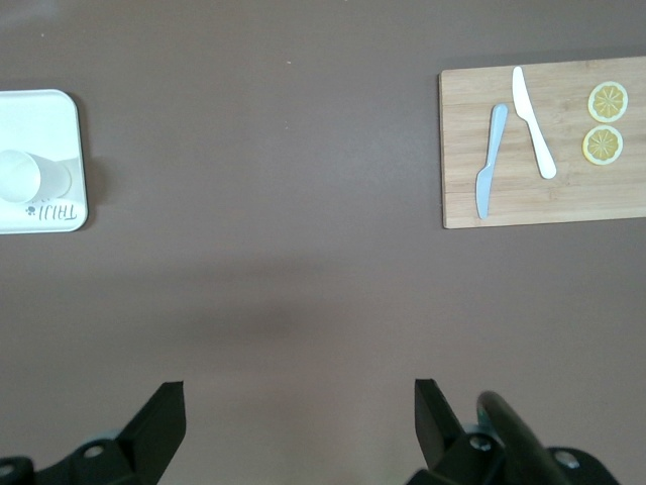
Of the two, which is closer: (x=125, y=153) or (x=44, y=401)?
(x=125, y=153)

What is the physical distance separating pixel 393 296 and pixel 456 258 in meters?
0.12

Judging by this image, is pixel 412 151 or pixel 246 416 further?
pixel 246 416

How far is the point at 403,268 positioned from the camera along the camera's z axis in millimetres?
631

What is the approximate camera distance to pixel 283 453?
2.186ft

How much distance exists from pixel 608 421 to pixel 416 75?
65.4 centimetres

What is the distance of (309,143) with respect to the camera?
613 mm

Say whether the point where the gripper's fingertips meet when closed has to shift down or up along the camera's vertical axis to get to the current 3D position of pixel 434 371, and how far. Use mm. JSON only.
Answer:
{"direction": "down", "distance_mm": 152}

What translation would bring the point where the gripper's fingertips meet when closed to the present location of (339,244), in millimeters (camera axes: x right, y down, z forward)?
(34, -60, 465)

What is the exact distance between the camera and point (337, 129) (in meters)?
0.61

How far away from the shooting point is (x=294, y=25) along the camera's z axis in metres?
0.59

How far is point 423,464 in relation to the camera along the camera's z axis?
0.67 metres

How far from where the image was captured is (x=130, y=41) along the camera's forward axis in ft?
1.97

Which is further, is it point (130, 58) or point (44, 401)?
point (44, 401)

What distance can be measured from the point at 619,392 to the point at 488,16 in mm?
643

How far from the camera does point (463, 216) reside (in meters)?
0.61

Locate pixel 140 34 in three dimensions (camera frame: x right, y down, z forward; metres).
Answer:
(-0.286, -0.324, 0.599)

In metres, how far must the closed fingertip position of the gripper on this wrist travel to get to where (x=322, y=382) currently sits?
0.52

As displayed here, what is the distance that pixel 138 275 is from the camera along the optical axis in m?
0.64

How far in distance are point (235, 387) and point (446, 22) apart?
672 mm

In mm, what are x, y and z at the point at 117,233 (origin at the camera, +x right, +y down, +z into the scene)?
(-338, -17, 633)

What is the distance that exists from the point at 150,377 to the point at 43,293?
0.23 metres

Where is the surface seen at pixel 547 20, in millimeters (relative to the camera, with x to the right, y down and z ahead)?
(338, -339, 587)

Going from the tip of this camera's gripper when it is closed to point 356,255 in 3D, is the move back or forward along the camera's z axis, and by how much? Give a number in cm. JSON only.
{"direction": "forward", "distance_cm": 46.6}

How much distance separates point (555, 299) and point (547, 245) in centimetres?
9.1
